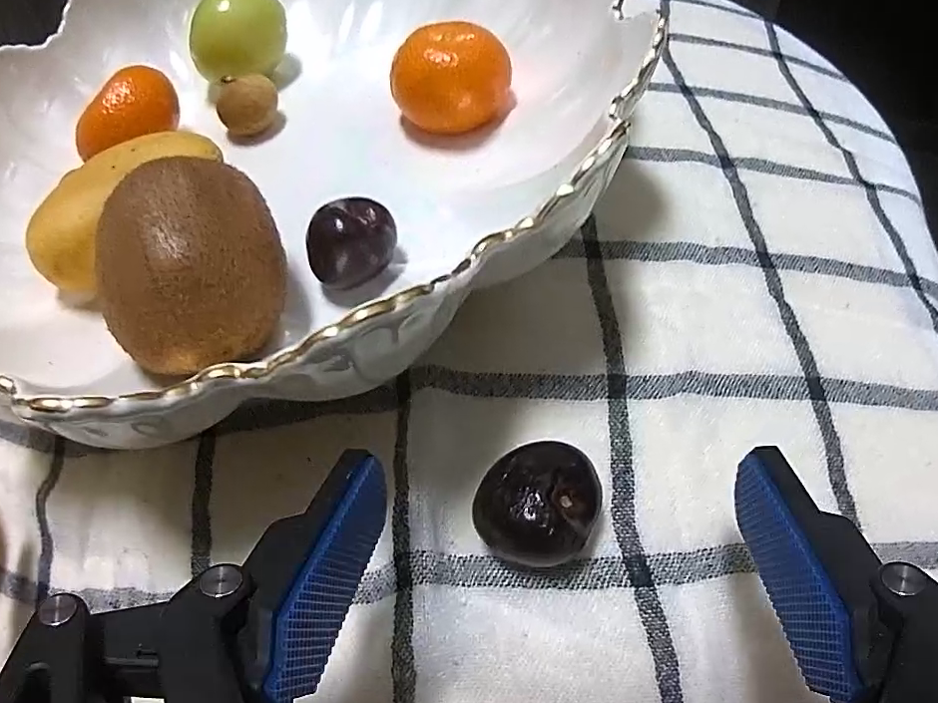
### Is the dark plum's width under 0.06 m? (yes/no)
yes

